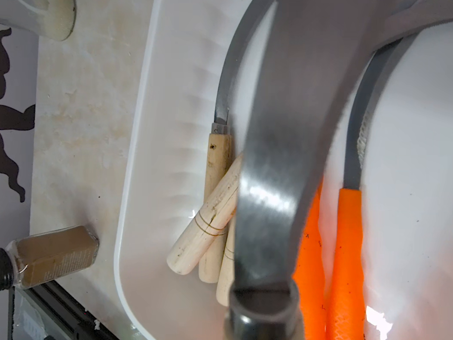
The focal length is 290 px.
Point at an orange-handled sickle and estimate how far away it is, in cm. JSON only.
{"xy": [345, 309], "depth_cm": 21.7}
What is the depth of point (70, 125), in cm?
38.7
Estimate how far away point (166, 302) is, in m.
0.266
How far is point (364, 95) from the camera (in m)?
0.201
